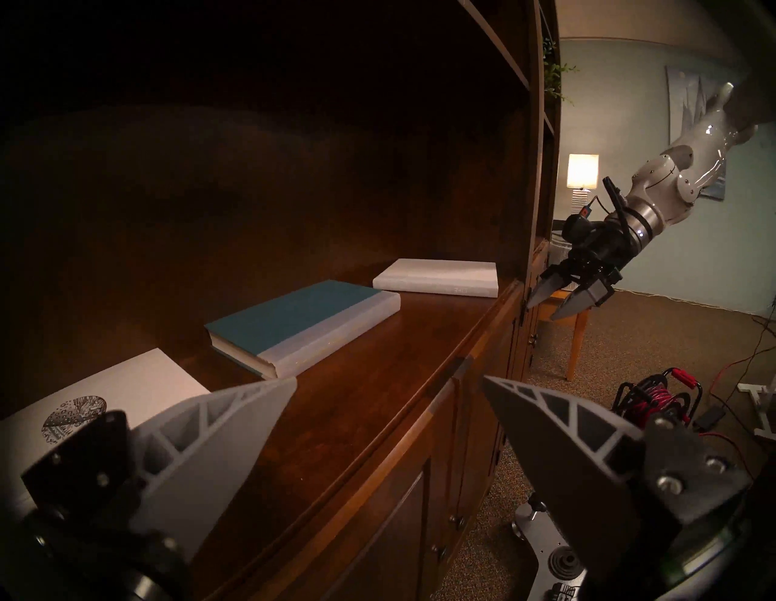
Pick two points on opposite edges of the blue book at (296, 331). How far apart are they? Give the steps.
Physical size ≈ 25.5 cm
Endpoints: (229, 357), (398, 294)
Size in pixels = √((398 − 229)² + (357 − 294)²) = 180 px
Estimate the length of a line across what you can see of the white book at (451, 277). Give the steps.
Physical size ≈ 23.4 cm
Endpoints: (381, 273), (497, 280)
Size in pixels = √((497 − 381)² + (280 − 273)²) = 116 px
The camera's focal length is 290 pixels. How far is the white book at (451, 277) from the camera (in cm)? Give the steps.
Distance = focal length × physical size / size in pixels = 290 × 23.4 / 116 = 58.5 cm
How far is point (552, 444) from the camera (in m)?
0.071
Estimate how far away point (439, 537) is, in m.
0.423
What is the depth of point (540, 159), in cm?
59.0
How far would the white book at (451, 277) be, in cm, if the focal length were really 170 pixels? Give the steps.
Distance = focal length × physical size / size in pixels = 170 × 23.4 / 116 = 34.3 cm
